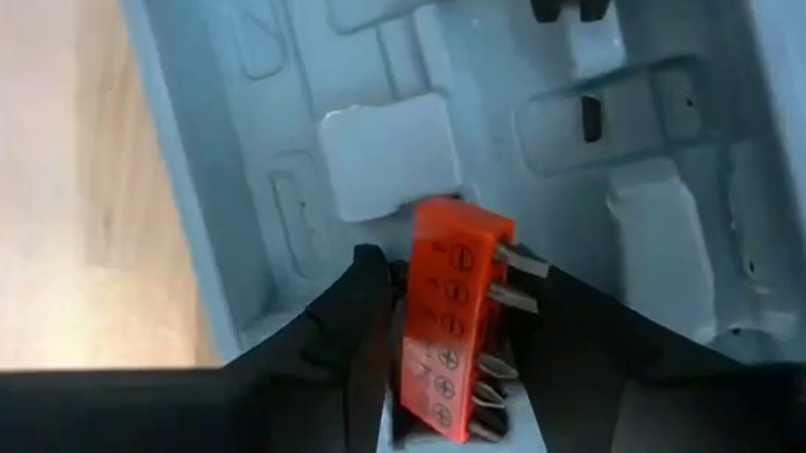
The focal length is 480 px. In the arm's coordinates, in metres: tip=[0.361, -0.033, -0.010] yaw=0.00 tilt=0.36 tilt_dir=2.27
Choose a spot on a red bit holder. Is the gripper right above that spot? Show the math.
Red bit holder: pixel (461, 233)
Going straight down, the gripper lands at: (457, 271)
Offset right in the image ≈ 0.003 m
Offset up in the image ≈ 0.012 m
Image right, in the arm's axes = (cos(yaw), sin(yaw)) = (cos(0.00), sin(0.00)) = (1.000, 0.000)
Image up, in the arm's axes = (-sin(yaw), cos(yaw)) = (0.000, 1.000)
Move = offset right × image right + offset up × image up = 0.003 × (1.000, 0.000) + 0.012 × (0.000, 1.000) = (0.003, 0.012) m
Target = tip + move = (0.361, -0.033) + (0.003, 0.012) = (0.364, -0.021) m
Length of the move = √(0.003² + 0.012²) = 0.012 m
Lined up (within 0.02 m)? 0.012 < 0.02, so yes
